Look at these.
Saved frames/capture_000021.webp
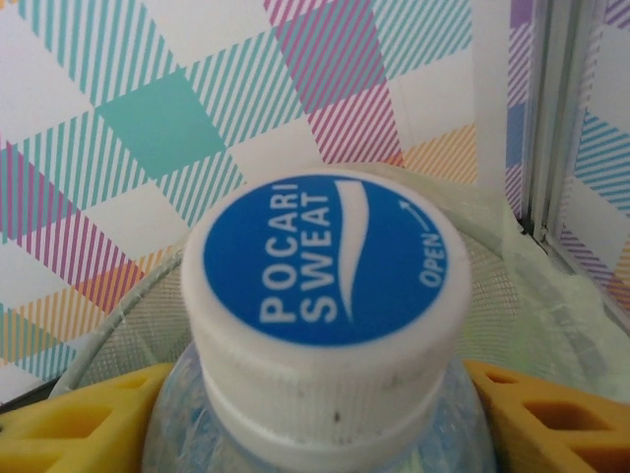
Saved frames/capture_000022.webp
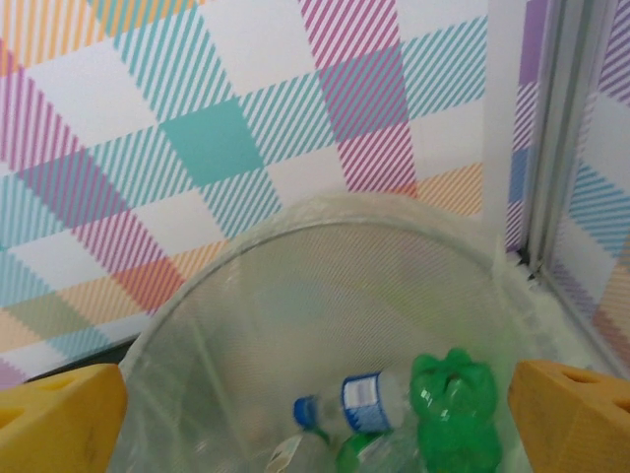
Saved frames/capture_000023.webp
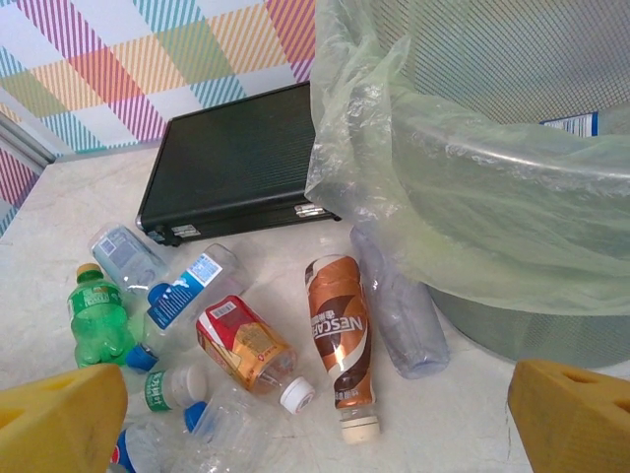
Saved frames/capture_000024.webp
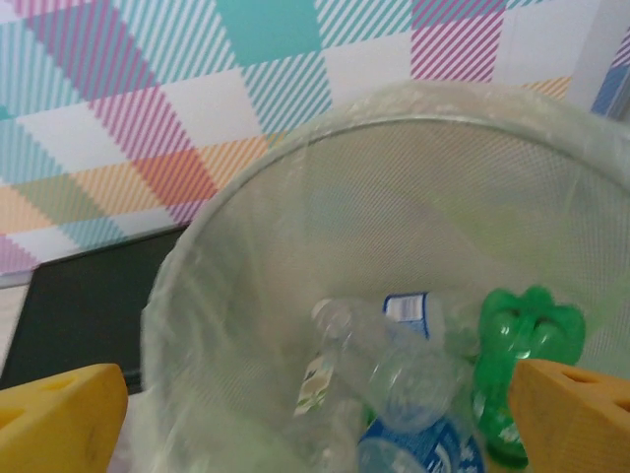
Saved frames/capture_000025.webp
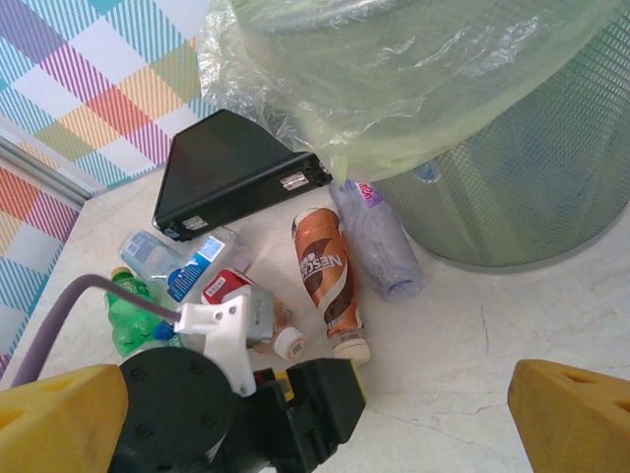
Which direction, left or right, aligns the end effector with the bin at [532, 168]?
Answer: right
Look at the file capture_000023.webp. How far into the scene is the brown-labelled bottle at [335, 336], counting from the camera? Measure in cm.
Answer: 34.1cm
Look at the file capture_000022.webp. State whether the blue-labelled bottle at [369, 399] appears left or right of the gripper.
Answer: right
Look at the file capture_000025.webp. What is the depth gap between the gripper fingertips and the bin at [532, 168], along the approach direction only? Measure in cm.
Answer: 14.7cm
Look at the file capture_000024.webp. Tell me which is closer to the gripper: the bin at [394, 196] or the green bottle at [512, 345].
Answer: the green bottle
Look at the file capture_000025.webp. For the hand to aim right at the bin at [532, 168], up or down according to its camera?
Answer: up
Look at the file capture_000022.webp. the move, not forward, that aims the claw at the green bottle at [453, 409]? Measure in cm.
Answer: 9.6cm to the right / 15.0cm down
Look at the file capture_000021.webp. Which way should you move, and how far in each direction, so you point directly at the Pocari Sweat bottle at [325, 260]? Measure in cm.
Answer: 0.1cm to the right / 4.5cm up
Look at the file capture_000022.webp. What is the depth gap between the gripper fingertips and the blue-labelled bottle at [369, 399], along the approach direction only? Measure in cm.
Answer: 19.7cm
